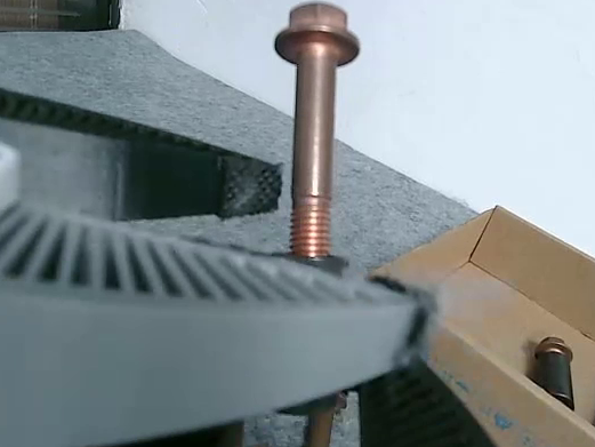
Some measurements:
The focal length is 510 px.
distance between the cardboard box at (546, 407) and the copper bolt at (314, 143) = 17.0 centimetres
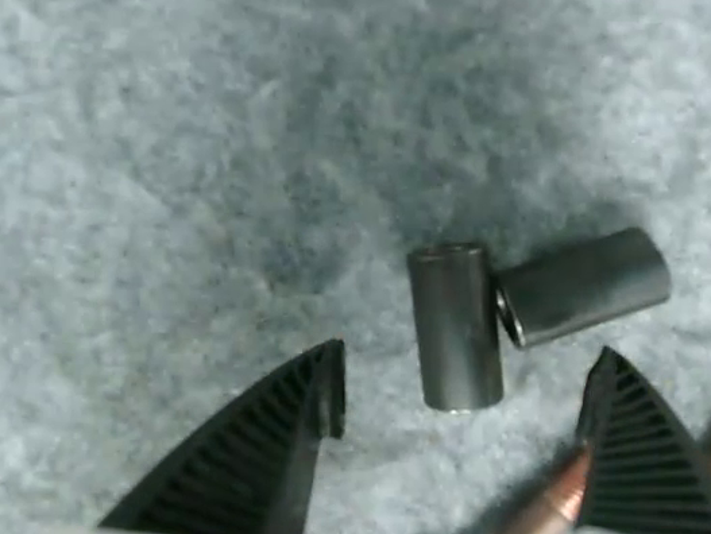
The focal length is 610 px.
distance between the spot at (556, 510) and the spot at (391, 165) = 8.7 centimetres
